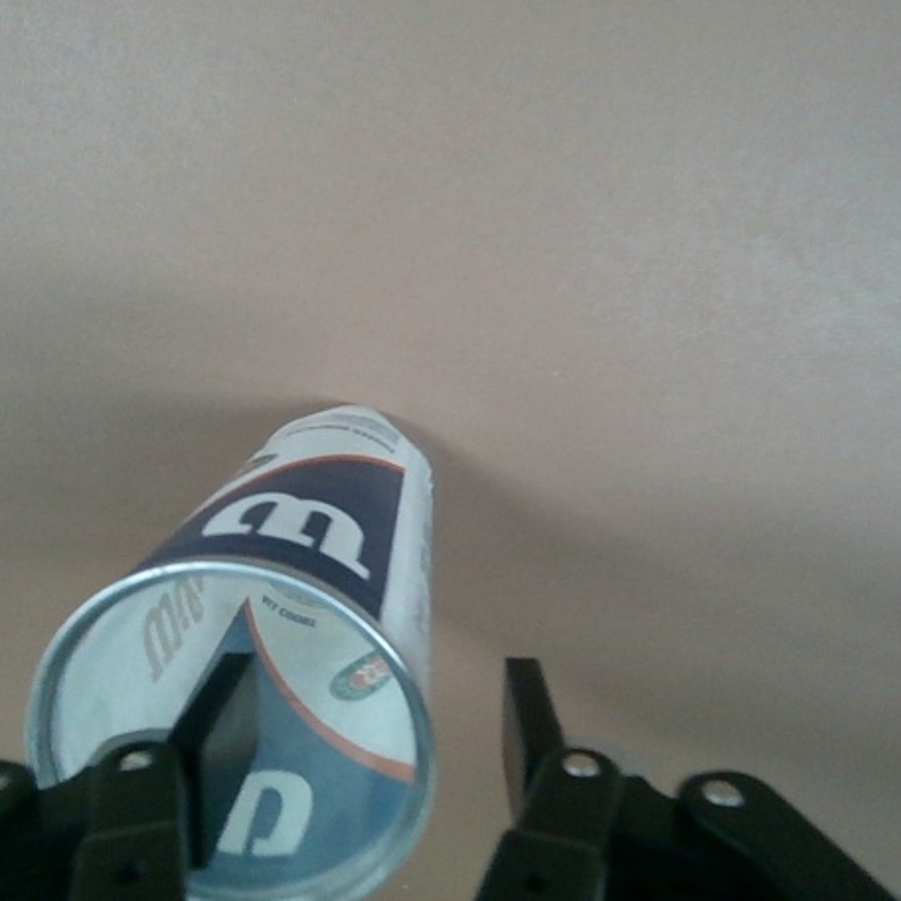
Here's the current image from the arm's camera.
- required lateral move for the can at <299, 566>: Left.
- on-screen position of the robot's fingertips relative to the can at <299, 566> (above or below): Below.
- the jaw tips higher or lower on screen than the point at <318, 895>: Higher.
